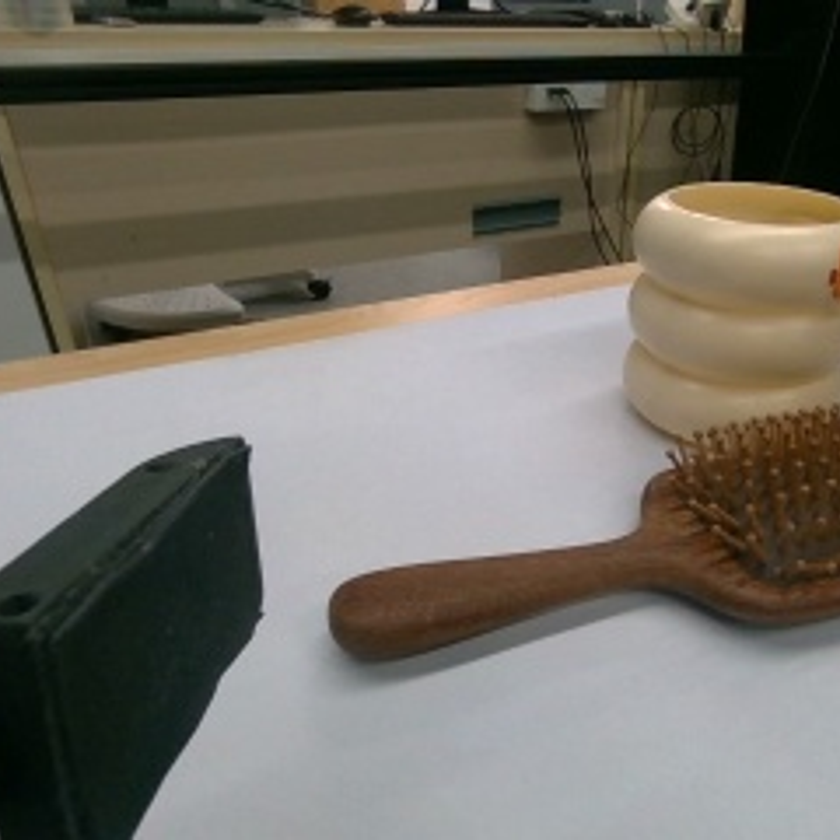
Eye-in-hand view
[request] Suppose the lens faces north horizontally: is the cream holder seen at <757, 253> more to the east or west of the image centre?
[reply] east
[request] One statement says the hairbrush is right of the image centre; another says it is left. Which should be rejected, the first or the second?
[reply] the second
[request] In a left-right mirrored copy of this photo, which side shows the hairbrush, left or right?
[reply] left
